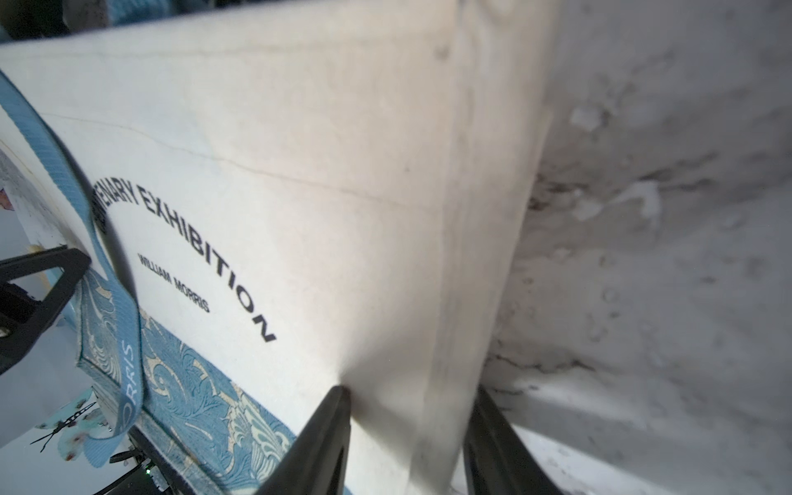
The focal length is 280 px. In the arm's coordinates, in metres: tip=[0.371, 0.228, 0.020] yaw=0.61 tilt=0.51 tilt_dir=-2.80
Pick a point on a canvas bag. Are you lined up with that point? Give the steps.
Canvas bag: at (303, 148)
Where the gripper would land: (417, 375)
Gap right in the picture ≈ -0.015 m
Gap up in the picture ≈ 0.078 m
Picture right, in the arm's axes = (cos(yaw), sin(yaw)) = (cos(0.61), sin(0.61)) = (0.820, 0.573)
Picture up, in the arm's axes = (-sin(yaw), cos(yaw)) = (-0.573, 0.820)
Move = gap right × picture right + gap up × picture up = -0.015 × (0.820, 0.573) + 0.078 × (-0.573, 0.820) = (-0.057, 0.055) m
New position = tip + move = (0.371, 0.228) + (-0.057, 0.055) = (0.314, 0.283) m
Distance to move = √((-0.057)² + 0.055²) = 0.079 m
Lined up (within 0.02 m)? 0.079 ≥ 0.02, so no
